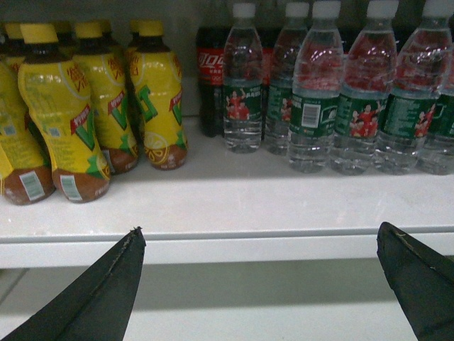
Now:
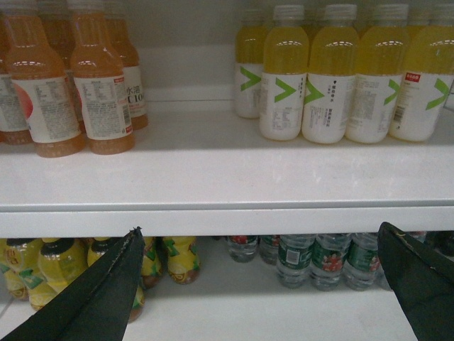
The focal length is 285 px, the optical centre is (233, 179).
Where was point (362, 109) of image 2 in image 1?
out of view
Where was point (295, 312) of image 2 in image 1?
[313, 192]
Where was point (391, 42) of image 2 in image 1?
out of view
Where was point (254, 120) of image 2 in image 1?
out of view
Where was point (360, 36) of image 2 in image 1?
out of view
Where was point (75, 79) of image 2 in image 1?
out of view
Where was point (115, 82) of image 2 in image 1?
out of view
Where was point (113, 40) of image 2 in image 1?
out of view
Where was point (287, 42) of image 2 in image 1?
out of view
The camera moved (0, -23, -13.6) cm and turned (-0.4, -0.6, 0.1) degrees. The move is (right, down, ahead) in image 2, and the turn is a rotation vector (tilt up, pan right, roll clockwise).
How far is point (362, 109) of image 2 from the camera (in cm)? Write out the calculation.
Same point in image 1: out of view, so can't triangulate
Depth by eye: about 40.8 cm
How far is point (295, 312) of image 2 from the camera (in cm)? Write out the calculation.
Same point in image 1: (313, 192)
Lens distortion: small
Without the rotation = (313, 192) rotated by (0.4, 0.6, -0.1) degrees = (316, 190)
Parallax in y = 190 - 312 = -122 px
Pixels from centre = 190 - 179 = 11 px
Depth = (focal length * move down - pixels from centre * move ahead) / parallax = (285 * (-23) - 11 * (-13.6)) / (-122) = (-6555 - (-149.6)) / (-122) = -6405.4 / (-122) = 52.5 cm
